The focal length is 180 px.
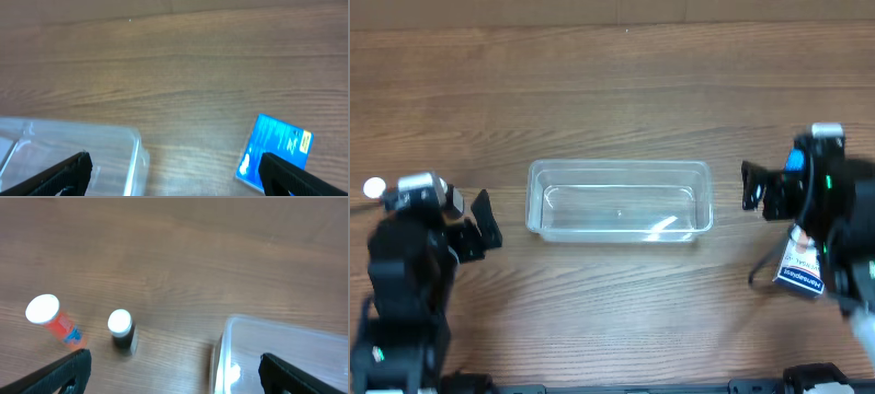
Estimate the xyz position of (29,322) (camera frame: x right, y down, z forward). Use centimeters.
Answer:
(-28.1, 5.0, 33.8)

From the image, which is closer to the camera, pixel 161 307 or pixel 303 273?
pixel 161 307

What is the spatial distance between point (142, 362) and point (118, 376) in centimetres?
4.6

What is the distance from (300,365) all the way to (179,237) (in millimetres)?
435

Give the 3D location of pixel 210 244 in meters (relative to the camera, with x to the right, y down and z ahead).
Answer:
(0.106, -0.154, 0.528)

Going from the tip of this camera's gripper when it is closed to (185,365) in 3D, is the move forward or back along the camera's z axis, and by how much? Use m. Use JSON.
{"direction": "forward", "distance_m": 0.231}

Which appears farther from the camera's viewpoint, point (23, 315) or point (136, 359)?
point (23, 315)

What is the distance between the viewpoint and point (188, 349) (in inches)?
13.55

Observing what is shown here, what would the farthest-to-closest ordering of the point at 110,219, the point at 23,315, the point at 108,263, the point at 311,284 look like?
the point at 110,219 > the point at 311,284 > the point at 108,263 > the point at 23,315

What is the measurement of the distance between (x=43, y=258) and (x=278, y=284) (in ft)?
1.984

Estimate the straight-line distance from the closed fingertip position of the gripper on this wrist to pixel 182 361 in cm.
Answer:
25.1

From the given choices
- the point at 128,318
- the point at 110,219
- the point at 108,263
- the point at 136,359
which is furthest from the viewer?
the point at 110,219

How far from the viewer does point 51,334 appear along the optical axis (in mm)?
330

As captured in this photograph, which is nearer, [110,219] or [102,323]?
[102,323]

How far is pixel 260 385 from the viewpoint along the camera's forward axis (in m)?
0.321

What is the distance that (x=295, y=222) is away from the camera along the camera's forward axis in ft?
1.681

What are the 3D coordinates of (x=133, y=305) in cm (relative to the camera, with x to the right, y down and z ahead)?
(-9.0, 1.9, 38.4)

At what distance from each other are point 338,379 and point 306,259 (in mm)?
348

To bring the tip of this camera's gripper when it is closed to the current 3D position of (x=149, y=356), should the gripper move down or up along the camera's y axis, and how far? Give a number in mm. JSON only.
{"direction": "down", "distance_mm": 78}

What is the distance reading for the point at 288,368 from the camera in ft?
0.242

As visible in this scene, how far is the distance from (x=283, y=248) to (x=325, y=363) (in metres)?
0.355

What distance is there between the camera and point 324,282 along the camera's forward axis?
494 mm

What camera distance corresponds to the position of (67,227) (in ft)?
1.657

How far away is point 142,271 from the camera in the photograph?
1.451ft

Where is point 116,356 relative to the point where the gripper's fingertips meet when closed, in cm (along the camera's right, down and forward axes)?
(-10.4, 7.6, 22.6)

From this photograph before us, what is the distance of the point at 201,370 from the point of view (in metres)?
0.325

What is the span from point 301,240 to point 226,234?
0.235 m
